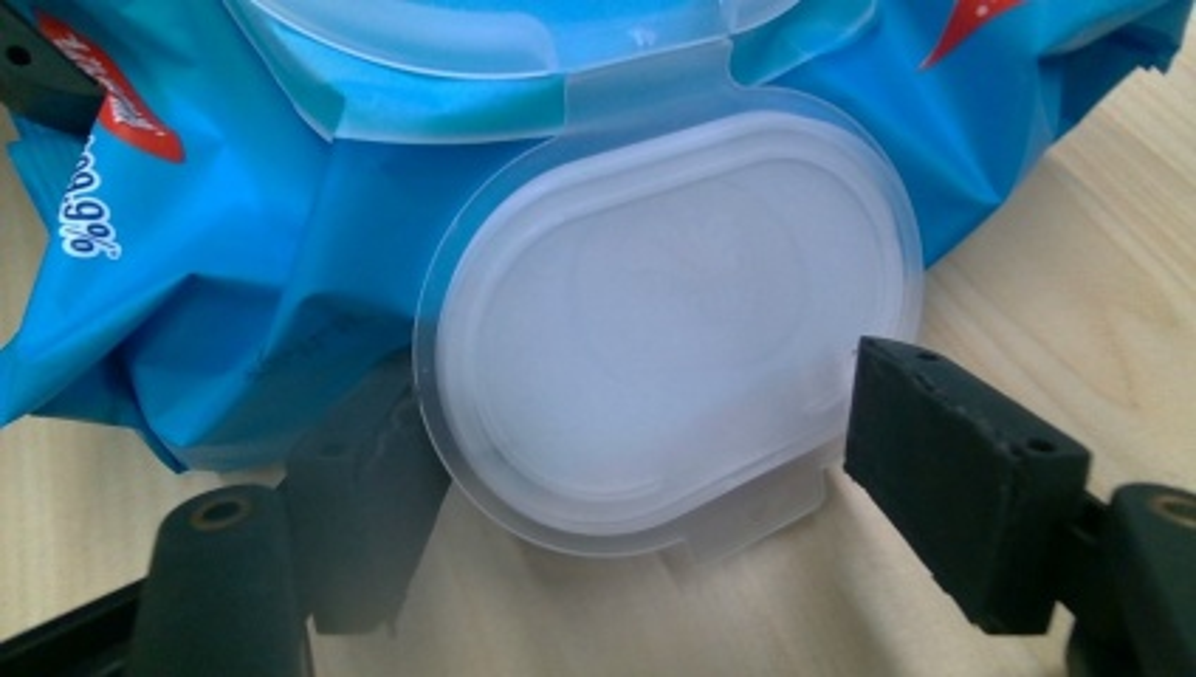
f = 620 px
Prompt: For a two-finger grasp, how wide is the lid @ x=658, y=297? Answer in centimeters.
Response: 7.6

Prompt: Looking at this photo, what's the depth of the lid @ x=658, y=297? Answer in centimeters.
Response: 8.5

